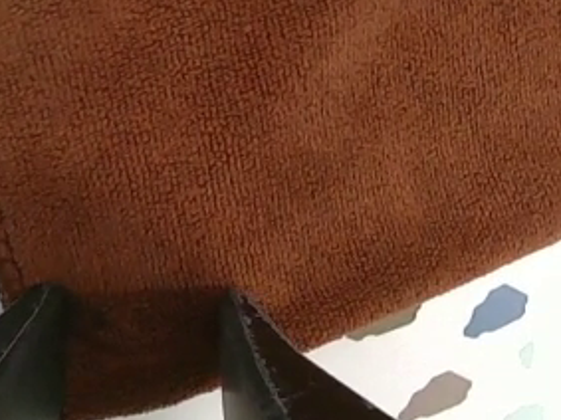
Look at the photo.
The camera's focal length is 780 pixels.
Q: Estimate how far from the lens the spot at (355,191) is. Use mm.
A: The camera is 157 millimeters from the spot at (355,191).
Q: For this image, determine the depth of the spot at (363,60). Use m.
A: I'd say 0.150 meters.
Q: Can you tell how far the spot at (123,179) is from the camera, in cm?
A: That's 13.8 centimeters.
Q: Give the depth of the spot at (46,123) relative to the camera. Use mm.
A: About 131 millimeters from the camera.
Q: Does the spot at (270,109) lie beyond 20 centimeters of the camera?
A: no
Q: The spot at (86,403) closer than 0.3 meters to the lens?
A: yes
